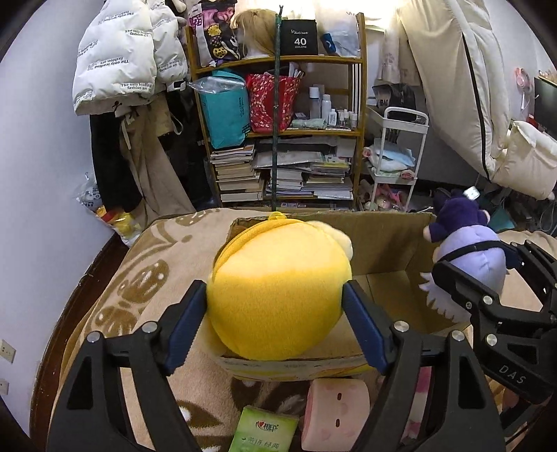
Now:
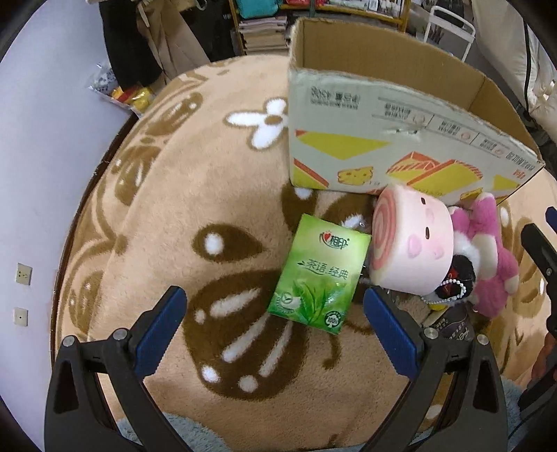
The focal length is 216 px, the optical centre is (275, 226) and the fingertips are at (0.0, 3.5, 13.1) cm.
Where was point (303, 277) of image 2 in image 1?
[245, 447]
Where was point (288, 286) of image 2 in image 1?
[235, 450]
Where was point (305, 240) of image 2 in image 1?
[246, 425]
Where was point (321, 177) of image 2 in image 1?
[258, 378]
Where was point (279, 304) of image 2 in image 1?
out of view
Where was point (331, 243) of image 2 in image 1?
[264, 428]
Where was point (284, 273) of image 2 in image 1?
[233, 441]
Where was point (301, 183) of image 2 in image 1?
[245, 380]
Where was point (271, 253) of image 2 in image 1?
[225, 426]
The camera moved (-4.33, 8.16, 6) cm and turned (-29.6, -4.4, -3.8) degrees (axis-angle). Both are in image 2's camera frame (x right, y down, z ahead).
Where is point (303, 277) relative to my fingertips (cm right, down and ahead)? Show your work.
Same point in image 1: (245, 447)
Lens distortion: too large to triangulate
Estimated depth ≈ 13.6 cm
Right of the camera = (x − centre x) × depth ÷ focal length = (303 − 275) × 13.6 ÷ 216 = 1.8 cm
Down from the camera = (y − centre y) × depth ÷ focal length = (277 − 226) × 13.6 ÷ 216 = 3.2 cm
Offset = (right, down, depth) − fingertips = (1.8, 3.2, 13.6) − (0.0, 3.5, 13.1) = (1.8, -0.3, 0.5) cm
Would closing now pinch that exact spot? maybe
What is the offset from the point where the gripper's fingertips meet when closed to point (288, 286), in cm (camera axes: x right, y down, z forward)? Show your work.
Same point in image 1: (235, 450)
Lens distortion: too large to triangulate
Estimated depth ≈ 13.7 cm
Right of the camera = (x − centre x) × depth ÷ focal length = (288 − 275) × 13.7 ÷ 216 = 0.8 cm
Down from the camera = (y − centre y) × depth ÷ focal length = (286 − 226) × 13.7 ÷ 216 = 3.8 cm
Offset = (right, down, depth) − fingertips = (0.8, 3.8, 13.7) − (0.0, 3.5, 13.1) = (0.8, 0.3, 0.6) cm
Would closing now pinch that exact spot? maybe
